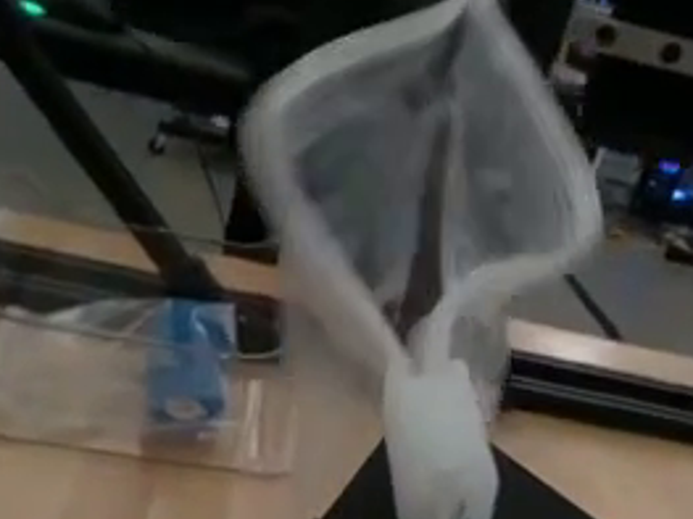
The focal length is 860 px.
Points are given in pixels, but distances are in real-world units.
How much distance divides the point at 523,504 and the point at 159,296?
0.577 meters

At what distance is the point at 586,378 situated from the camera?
2.404 ft

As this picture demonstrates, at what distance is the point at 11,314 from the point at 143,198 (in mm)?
121

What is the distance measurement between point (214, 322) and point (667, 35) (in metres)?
0.389

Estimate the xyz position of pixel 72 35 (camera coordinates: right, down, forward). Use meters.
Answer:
(-0.324, -0.264, 1.024)

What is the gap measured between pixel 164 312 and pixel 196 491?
15.3cm

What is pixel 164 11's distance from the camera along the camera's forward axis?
26.1cm

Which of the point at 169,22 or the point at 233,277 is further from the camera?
the point at 233,277

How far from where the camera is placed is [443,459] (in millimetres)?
87

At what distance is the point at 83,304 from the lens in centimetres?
60.9

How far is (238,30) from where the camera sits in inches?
10.23

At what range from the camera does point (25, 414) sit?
1.629 feet

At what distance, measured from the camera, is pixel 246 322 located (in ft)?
2.141

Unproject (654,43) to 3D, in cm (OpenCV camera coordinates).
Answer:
(9.2, -6.4, 25.6)

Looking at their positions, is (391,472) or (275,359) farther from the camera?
(275,359)

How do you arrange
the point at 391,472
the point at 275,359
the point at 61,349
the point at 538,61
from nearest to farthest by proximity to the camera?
the point at 391,472
the point at 538,61
the point at 61,349
the point at 275,359

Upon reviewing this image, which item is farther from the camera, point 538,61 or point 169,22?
point 169,22

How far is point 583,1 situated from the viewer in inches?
10.10

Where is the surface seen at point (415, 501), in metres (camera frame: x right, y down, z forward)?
(0.006, 0.023, 0.078)

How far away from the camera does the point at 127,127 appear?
367.1 cm

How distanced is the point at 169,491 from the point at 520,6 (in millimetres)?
351

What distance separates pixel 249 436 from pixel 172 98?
62.1 cm

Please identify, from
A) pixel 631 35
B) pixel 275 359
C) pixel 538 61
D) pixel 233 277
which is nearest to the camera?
pixel 538 61
